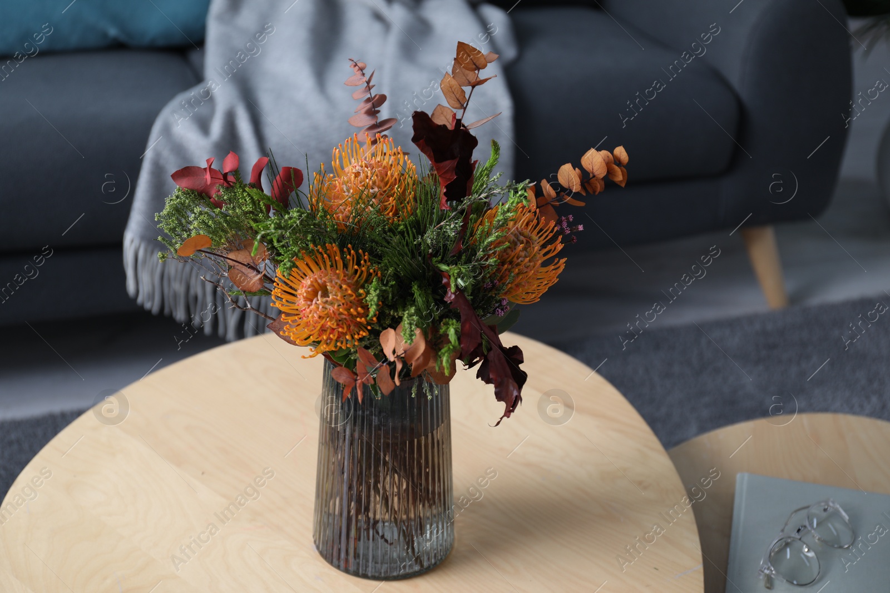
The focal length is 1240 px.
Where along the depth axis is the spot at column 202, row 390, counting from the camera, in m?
1.59 metres, roughly.
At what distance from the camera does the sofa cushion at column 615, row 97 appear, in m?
The sofa cushion at column 615, row 97 sits about 2.47 metres away.
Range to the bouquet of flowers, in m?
I'd say 1.14 metres.
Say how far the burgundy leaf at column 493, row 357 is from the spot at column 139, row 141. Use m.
They're about 1.32 metres apart.
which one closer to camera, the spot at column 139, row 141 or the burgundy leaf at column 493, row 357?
Pretty sure it's the burgundy leaf at column 493, row 357.
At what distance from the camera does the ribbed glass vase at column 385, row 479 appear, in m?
That's 1.24 metres.
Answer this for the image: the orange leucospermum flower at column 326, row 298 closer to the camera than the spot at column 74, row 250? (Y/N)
Y
